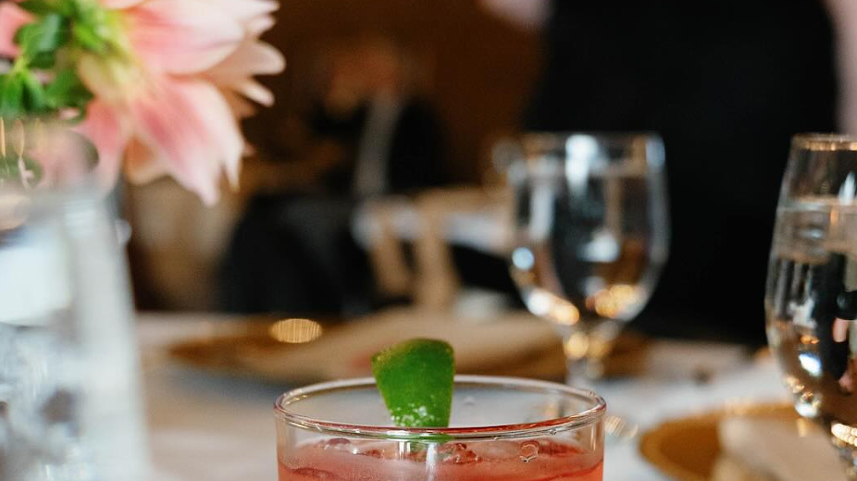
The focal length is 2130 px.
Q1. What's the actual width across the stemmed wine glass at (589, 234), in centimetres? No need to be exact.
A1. 9 centimetres or so.

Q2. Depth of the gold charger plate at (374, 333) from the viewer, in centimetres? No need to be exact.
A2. Depth: 133 centimetres.

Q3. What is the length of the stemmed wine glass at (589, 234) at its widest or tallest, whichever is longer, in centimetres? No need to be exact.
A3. around 14 centimetres

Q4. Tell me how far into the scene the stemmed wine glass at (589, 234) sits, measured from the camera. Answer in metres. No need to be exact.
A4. Approximately 1.24 metres.

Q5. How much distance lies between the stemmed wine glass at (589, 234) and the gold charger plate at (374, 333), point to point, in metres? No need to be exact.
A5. Approximately 0.16 metres.

